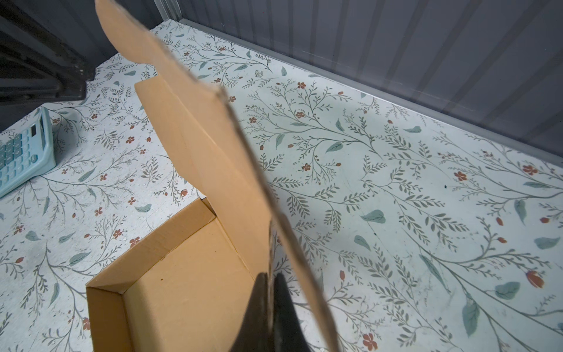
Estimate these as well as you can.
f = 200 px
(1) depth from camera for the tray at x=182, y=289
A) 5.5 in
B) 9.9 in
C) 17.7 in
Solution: B)
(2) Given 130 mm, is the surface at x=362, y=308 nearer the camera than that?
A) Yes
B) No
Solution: B)
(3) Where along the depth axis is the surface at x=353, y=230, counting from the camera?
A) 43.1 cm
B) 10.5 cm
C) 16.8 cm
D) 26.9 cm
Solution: D)
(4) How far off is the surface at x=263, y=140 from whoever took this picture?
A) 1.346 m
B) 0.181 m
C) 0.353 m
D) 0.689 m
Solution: C)
